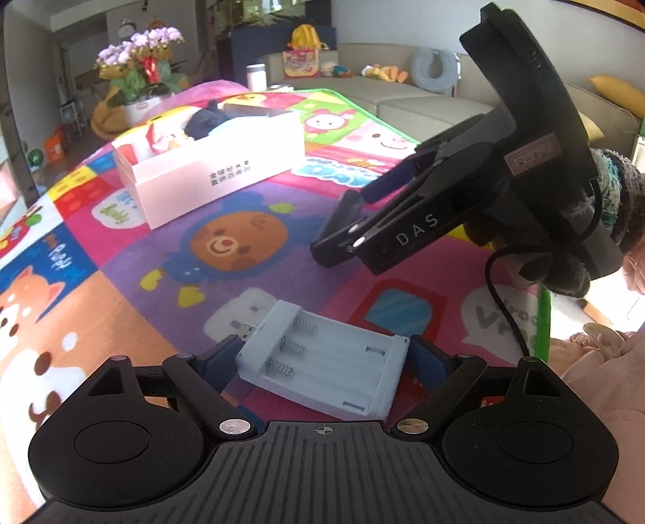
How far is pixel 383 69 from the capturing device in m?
1.583

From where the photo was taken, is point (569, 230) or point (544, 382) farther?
point (569, 230)

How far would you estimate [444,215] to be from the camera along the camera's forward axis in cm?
12.6

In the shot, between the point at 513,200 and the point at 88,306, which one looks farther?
the point at 88,306

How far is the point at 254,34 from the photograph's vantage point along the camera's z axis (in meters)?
1.789

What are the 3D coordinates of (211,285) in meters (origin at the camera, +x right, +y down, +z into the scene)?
(-0.080, 0.014, 0.205)

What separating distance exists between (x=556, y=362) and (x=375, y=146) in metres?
0.425

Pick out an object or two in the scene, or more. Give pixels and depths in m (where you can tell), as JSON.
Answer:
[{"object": "white battery charger", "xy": [323, 367], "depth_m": 0.129}, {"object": "sofa", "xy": [423, 97], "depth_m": 1.314}, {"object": "cylinder", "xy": [343, 210]}]

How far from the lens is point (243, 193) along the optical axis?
308 millimetres

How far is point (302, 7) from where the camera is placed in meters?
2.020

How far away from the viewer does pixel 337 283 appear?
20.4 cm

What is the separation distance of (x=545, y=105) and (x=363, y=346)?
0.140m

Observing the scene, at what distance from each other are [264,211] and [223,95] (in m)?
0.676

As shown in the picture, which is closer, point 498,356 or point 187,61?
point 498,356

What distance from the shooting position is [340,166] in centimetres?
37.5

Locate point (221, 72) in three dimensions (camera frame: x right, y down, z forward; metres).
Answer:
(-0.884, -1.682, 2.127)

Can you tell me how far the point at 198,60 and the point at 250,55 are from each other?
227.3 cm

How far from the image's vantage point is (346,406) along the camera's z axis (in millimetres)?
114
